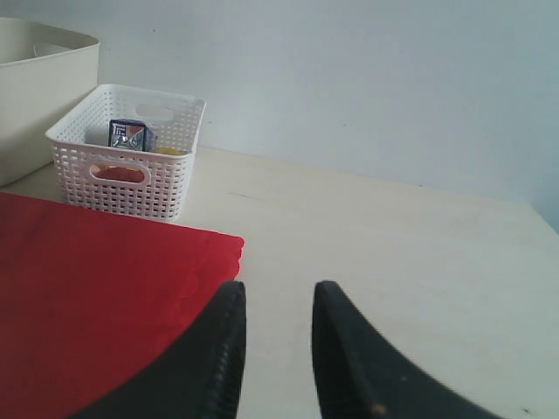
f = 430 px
camera range to point 301,51: 61.1 cm
spatial distance point 535,274 to the red cloth at 88,289: 50.7 cm
point 506,270 to point 301,51 dist: 39.1 cm
lens-to-red cloth at 88,289 distance: 37.3 cm
depth separation point 551,283 to point 474,143: 13.4 cm
point 307,271 distance to camera: 46.1 cm
point 535,274 z-depth: 53.5 cm
